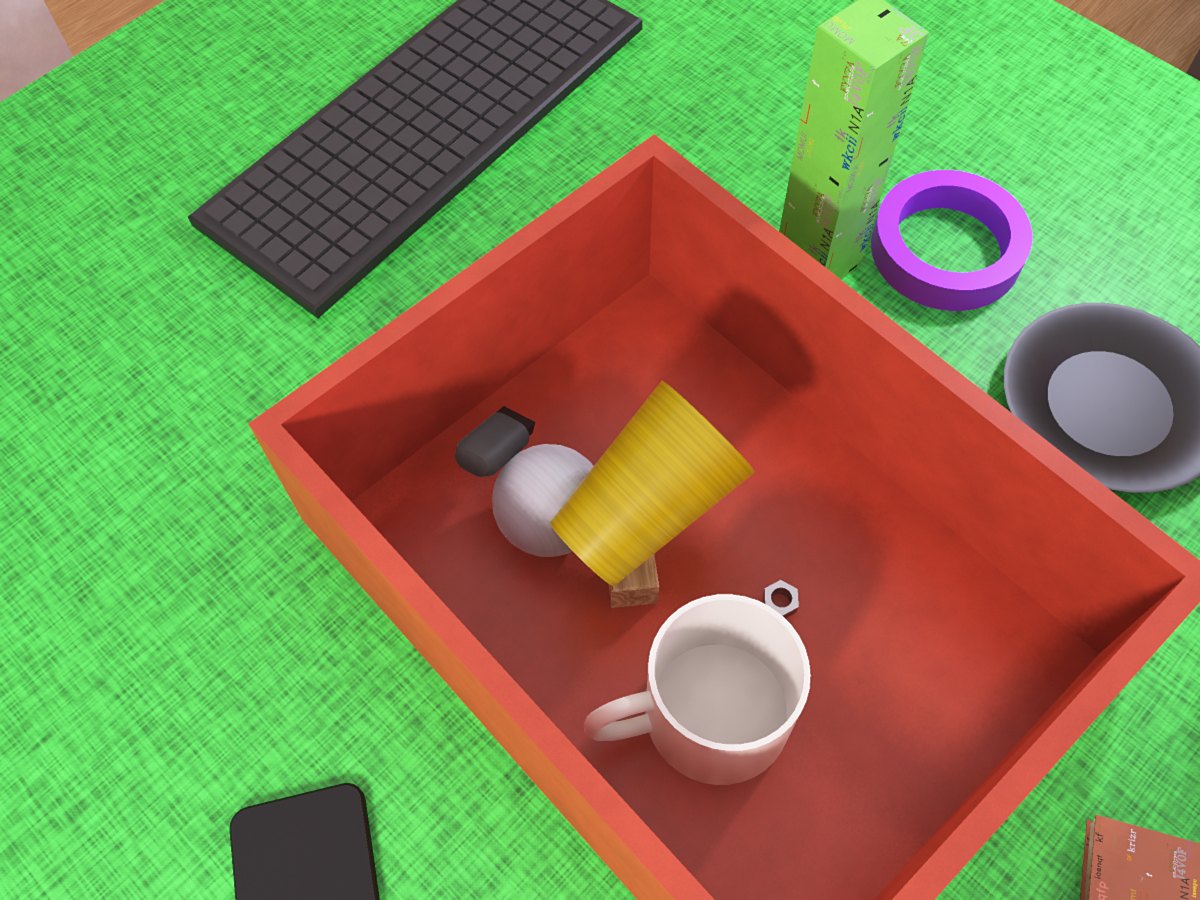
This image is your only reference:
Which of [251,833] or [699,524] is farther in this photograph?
[699,524]

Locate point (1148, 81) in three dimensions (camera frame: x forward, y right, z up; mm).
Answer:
(890, 421, 283)

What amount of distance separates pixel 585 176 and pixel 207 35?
0.340 meters

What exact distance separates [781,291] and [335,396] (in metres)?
0.266

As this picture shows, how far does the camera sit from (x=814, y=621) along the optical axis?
682 millimetres

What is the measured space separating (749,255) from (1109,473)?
0.858ft

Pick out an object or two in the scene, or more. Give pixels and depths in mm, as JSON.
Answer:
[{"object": "ball", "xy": [537, 496], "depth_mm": 653}, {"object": "box", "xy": [850, 130], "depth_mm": 664}]

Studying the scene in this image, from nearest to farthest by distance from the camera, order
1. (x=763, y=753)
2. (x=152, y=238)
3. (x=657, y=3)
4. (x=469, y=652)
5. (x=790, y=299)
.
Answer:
(x=469, y=652) → (x=763, y=753) → (x=790, y=299) → (x=152, y=238) → (x=657, y=3)

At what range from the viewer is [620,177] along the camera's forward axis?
2.281 ft

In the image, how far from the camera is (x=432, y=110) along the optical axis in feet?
2.834

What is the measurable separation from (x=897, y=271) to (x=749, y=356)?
0.391 feet

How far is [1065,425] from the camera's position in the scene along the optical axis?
742 mm

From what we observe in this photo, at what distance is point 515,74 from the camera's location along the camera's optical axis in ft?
2.888

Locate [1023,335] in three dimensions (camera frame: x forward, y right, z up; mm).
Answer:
(762, 278, 75)

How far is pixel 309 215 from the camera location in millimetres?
817

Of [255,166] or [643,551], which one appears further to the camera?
[255,166]

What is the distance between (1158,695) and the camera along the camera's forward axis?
661mm

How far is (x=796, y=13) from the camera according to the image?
0.932m
